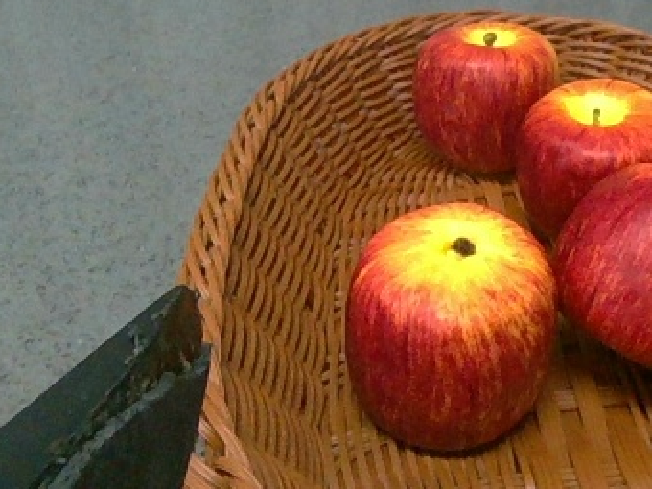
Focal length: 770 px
(1) To grab the wicker basket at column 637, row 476, do I steer left or right? Tell me briefly.
Solution: right
(2) What horizontal-and-vertical displacement aligns the gripper with the apple at column 453, row 296? Answer in a sentence.
Solution: It needs 0.6 cm left and 8.4 cm down.
(3) How far to go forward till I'm level with the wicker basket? Tell me briefly.
Solution: 7.2 cm ahead.
(4) Compute the distance along the gripper's forward axis from the finger tips to the apple at column 453, row 296. Tell me briefly.
Solution: 8.9 cm.
(5) From the camera's perspective on the wrist, up or down to point at the wicker basket? Answer in a sentence.
Solution: Nudge it down.
